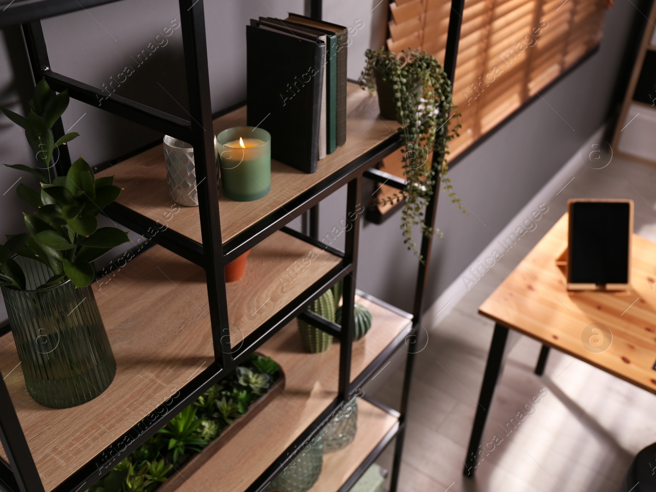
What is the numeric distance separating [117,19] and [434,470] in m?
1.94

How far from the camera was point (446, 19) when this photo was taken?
6.63ft

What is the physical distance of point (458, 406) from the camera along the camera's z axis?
251cm

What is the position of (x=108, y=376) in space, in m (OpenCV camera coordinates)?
(-0.36, 0.21, 0.93)

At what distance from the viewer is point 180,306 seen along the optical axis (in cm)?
111

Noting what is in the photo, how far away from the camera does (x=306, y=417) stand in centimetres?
146

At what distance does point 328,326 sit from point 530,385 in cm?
153

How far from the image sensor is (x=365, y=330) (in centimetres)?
172

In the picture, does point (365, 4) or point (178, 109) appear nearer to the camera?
point (178, 109)

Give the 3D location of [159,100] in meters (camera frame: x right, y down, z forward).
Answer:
(-0.35, -0.30, 1.18)

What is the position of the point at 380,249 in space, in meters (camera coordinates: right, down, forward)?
(0.21, 0.01, 2.26)

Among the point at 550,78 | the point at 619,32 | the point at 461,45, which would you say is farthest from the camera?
the point at 619,32

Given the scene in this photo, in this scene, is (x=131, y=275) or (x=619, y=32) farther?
(x=619, y=32)

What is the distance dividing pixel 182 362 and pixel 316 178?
1.34 ft

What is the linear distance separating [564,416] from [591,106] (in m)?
2.45

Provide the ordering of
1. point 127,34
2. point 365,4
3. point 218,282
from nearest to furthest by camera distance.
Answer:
point 218,282, point 127,34, point 365,4

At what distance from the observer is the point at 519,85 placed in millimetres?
2760

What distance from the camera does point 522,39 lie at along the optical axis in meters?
2.59

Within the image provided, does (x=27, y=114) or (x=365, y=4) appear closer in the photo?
(x=27, y=114)

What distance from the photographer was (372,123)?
129cm

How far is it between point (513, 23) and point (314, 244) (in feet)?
5.48

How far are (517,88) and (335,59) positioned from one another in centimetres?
198

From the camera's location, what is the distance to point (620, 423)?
245cm
